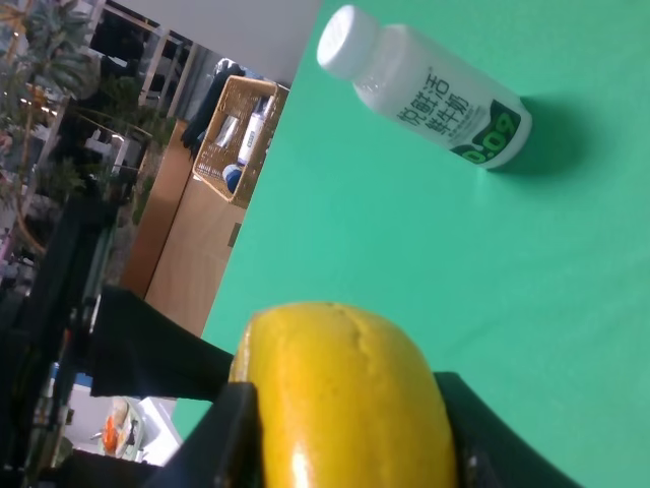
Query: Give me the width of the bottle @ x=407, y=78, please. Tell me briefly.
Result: About 51 mm across.
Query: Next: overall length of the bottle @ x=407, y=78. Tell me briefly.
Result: around 152 mm
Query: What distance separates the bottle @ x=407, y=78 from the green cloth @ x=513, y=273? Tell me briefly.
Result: ~138 mm
